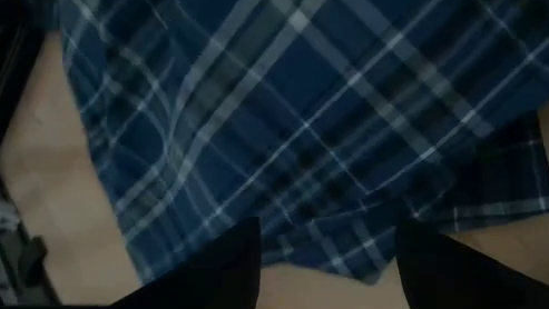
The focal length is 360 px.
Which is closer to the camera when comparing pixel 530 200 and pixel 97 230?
pixel 530 200

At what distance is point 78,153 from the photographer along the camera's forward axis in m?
0.383

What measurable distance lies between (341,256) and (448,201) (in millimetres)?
62

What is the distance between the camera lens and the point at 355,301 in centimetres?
20.7

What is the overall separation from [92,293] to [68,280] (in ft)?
0.153

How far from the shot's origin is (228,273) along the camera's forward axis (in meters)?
0.071

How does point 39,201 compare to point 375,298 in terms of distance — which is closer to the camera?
point 375,298

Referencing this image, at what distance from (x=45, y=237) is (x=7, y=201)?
0.101 meters

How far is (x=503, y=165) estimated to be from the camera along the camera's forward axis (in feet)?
0.518

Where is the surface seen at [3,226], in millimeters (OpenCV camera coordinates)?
(-328, 88, 448)

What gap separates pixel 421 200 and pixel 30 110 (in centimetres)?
46.4

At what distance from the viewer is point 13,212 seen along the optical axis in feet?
1.485

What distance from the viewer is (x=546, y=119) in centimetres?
16.2

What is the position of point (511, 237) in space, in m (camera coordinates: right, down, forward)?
(0.115, 0.040, 0.166)

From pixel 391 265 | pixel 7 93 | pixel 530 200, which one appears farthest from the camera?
pixel 7 93

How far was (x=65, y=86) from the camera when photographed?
0.404 m

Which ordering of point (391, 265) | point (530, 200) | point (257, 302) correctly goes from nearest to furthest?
point (530, 200) < point (391, 265) < point (257, 302)

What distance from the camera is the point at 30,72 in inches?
17.69

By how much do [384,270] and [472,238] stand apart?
5.0 cm

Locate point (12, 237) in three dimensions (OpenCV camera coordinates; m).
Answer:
(-0.318, 0.101, 0.448)

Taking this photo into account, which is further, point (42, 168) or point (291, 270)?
point (42, 168)

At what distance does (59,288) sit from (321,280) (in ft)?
1.037

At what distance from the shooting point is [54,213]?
0.404 metres
